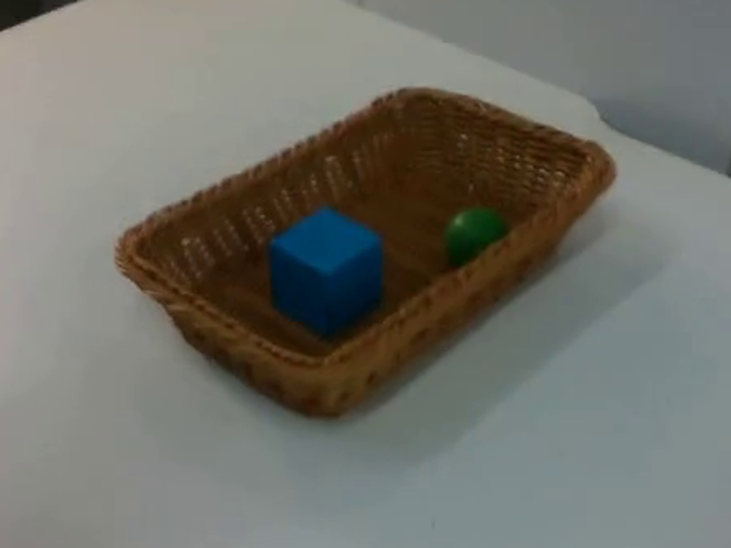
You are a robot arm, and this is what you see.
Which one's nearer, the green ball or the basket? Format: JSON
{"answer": "green ball"}

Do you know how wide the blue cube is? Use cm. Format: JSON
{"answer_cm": 7.9}

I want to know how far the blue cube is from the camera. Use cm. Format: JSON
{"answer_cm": 58.1}

